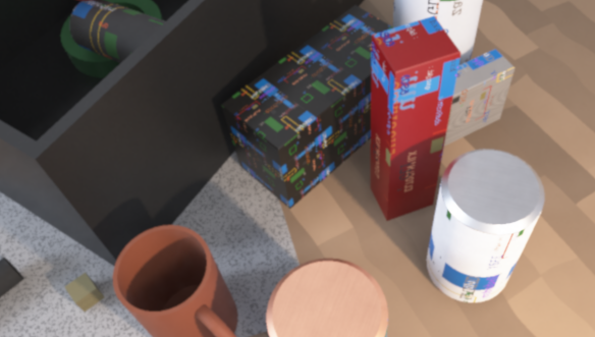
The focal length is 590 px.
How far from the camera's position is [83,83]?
63.4 cm

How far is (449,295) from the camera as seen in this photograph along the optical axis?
1.506ft

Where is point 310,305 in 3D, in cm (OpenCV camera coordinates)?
(0.8, 8.3, 35.7)

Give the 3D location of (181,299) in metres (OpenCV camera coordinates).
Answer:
(-0.094, 0.107, 0.482)

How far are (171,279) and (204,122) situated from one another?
13.2 centimetres

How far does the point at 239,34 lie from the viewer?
49.2 centimetres

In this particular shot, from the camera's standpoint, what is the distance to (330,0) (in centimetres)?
60.4

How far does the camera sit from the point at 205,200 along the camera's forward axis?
1.770 feet

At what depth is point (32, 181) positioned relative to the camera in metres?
0.428

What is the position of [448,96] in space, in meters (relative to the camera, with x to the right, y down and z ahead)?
(0.102, -0.049, 0.394)

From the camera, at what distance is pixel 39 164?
0.369 metres

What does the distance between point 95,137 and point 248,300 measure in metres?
0.178

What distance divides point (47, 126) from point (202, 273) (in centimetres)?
25.5

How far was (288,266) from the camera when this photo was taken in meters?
0.494

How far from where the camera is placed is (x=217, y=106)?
0.510 metres
